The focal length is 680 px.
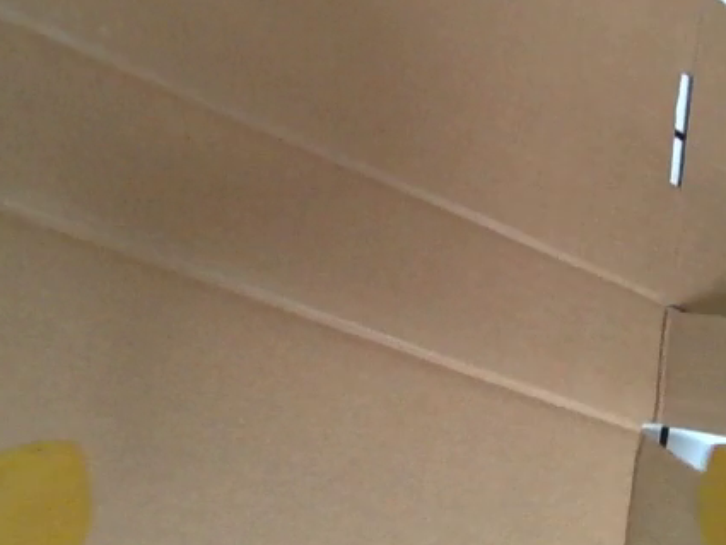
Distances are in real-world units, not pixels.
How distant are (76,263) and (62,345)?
0.02 meters

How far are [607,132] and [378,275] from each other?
12.1 cm

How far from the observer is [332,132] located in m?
0.22

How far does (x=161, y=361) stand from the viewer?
187mm

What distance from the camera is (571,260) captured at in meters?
0.25

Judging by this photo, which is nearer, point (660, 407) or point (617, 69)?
point (660, 407)

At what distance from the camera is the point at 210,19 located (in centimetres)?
21.0

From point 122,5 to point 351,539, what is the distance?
171 millimetres

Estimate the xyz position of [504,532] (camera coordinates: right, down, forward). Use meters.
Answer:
(0.045, 0.082, 0.218)

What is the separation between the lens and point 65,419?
17.5cm

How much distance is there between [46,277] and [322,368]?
0.08 m

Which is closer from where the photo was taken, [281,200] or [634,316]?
[281,200]

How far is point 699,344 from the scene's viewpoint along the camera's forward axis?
0.26 meters

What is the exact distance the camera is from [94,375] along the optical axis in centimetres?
18.0

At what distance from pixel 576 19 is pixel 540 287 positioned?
11.8cm

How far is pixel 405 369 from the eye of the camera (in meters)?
0.21

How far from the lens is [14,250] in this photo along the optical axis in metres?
0.18

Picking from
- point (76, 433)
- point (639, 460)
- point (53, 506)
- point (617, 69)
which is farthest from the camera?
point (617, 69)

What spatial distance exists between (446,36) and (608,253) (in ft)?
0.34

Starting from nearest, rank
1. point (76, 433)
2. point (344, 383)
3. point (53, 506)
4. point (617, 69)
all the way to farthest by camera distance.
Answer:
1. point (53, 506)
2. point (76, 433)
3. point (344, 383)
4. point (617, 69)

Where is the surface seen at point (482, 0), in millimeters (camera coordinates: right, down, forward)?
(46, -105, 254)

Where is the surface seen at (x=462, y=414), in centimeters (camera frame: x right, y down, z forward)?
(3.2, 4.5, 22.0)

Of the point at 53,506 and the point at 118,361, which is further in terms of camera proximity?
the point at 118,361
